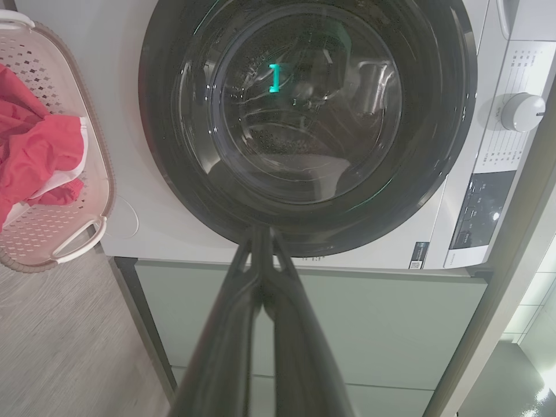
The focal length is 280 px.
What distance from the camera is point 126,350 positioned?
30.93 inches

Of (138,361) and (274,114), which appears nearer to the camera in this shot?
(274,114)

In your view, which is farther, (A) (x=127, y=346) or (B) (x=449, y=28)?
(A) (x=127, y=346)

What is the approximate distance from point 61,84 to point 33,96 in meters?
0.044

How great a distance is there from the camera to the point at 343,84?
0.463m

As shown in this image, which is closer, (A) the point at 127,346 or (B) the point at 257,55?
(B) the point at 257,55

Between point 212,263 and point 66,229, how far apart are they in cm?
30.8

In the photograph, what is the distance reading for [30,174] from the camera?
395mm

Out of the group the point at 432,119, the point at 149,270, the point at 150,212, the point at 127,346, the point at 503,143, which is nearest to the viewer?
the point at 432,119

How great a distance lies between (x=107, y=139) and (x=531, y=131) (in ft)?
2.427

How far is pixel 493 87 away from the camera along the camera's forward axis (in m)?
0.429

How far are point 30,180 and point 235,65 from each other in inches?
14.21

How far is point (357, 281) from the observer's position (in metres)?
0.631

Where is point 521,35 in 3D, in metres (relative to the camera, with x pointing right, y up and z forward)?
(0.345, 0.246, 0.397)

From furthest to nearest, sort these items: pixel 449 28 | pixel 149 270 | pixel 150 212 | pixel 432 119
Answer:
pixel 149 270, pixel 150 212, pixel 432 119, pixel 449 28

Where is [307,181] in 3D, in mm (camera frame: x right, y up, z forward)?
(54, 50, 533)

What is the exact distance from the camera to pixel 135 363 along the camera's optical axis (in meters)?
0.825

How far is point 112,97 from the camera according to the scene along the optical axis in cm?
48.3

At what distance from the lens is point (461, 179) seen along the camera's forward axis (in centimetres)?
49.6

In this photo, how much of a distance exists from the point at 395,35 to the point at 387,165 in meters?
0.185

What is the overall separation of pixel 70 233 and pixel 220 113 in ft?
1.044

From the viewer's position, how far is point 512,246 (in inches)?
22.27

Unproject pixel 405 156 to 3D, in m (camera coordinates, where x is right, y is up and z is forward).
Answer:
(0.199, 0.082, 0.451)
